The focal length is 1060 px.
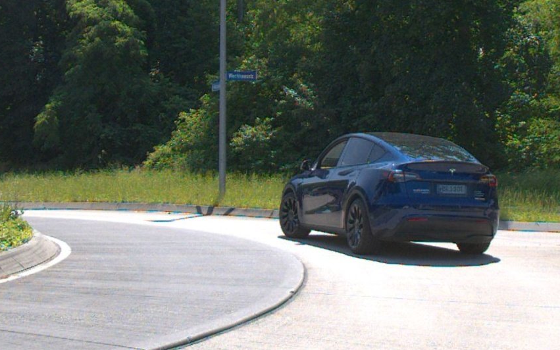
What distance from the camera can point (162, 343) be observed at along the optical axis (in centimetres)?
748

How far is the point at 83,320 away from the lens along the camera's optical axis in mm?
8311

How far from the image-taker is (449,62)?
34.1m

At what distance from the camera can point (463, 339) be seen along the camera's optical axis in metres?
8.07

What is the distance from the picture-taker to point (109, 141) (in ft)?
159

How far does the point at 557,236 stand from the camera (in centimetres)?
1876

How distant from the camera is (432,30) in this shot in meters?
32.8

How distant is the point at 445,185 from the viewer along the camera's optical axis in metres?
13.4

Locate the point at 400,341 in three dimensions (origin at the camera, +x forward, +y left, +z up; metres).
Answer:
(8.03, -0.91, -1.19)

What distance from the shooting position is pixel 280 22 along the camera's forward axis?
164 ft

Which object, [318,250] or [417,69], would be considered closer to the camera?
[318,250]

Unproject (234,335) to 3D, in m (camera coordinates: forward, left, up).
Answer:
(8.00, 0.34, -1.14)

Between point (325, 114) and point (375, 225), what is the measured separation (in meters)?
22.3

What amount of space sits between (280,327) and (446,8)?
25.0m

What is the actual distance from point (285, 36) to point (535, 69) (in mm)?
11251

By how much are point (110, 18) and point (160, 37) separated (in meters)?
7.40

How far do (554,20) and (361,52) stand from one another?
7449mm

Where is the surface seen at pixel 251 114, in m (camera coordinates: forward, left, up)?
(37.91, 1.03, 2.08)

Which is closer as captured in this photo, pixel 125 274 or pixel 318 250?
pixel 125 274

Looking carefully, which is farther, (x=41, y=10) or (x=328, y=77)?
(x=41, y=10)

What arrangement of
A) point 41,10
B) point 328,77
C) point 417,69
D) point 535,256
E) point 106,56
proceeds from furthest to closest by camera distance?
point 41,10, point 106,56, point 328,77, point 417,69, point 535,256

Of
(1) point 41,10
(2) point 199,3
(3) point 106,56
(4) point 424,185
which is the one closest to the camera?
(4) point 424,185

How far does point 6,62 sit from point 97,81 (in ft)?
27.3
